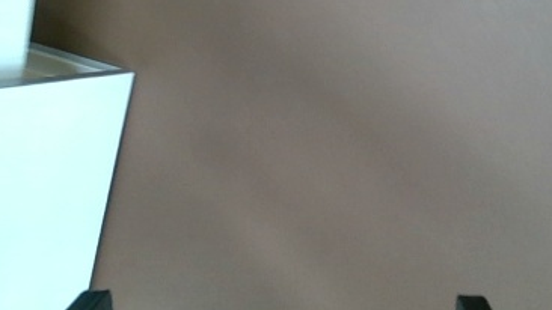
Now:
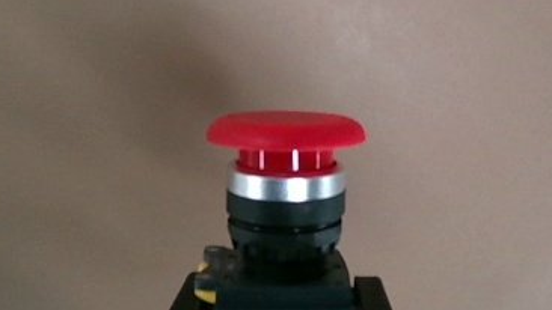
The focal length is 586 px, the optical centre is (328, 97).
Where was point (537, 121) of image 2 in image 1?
out of view
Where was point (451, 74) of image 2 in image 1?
out of view
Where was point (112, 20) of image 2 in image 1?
out of view
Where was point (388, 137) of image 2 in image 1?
out of view
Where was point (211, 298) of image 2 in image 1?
on the gripper
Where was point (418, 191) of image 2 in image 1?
out of view
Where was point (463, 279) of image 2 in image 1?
out of view
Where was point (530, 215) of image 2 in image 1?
out of view
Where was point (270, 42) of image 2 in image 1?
out of view
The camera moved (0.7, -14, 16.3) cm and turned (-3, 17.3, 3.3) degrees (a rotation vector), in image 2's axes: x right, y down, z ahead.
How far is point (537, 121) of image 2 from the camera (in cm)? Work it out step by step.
Match in image 1: out of view, so can't triangulate
Estimated depth ≈ 36.4 cm
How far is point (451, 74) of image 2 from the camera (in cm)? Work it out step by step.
Match in image 1: out of view, so can't triangulate
Estimated depth ≈ 35.3 cm
